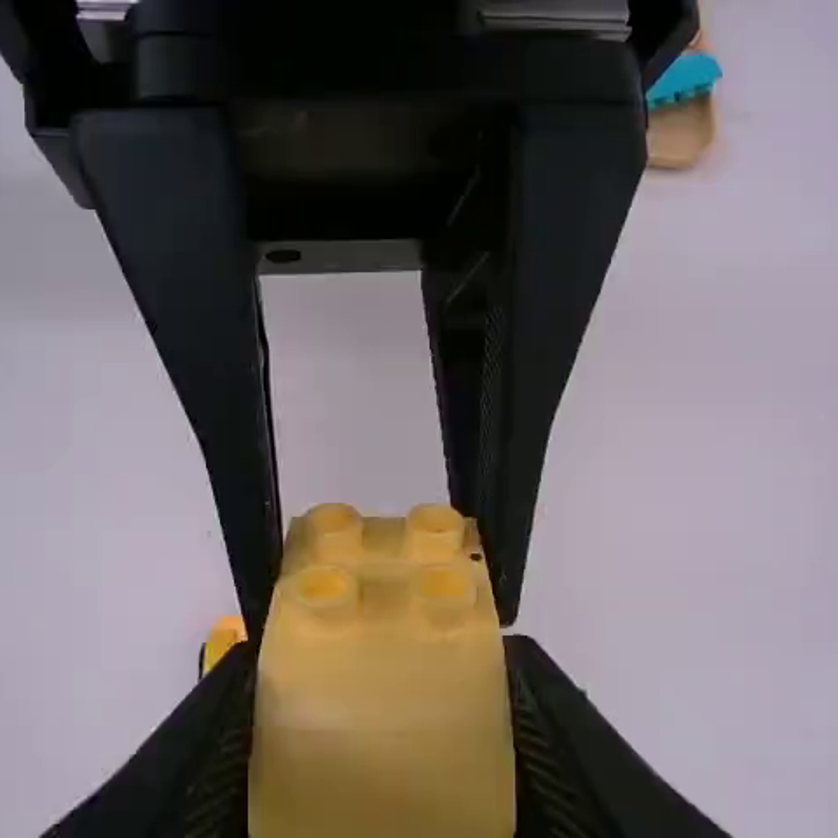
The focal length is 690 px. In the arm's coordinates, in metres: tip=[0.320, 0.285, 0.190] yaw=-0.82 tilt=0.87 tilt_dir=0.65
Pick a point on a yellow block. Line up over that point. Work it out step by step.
Yellow block: pixel (383, 732)
Spot straight below the gripper: (387, 678)
Error right in the image ~ -0.002 m
Error up in the image ~ -0.006 m
Image right, in the arm's axes = (cos(yaw), sin(yaw)) = (cos(-0.82), sin(-0.82)) = (0.682, -0.731)
Image up, in the arm's axes = (-sin(yaw), cos(yaw)) = (0.731, 0.682)
Move = error right * image right + error up * image up = -0.002 * (0.682, -0.731) + (-0.006) * (0.731, 0.682) = (-0.006, -0.003) m
Goal = tip + move = (0.320, 0.285) + (-0.006, -0.003) = (0.314, 0.282) m
Length of the move = sqrt((-0.006)**2 + (-0.003)**2) = 0.007 m
Lined up before moving (within 0.02 m)? 0.007 < 0.02, so yes
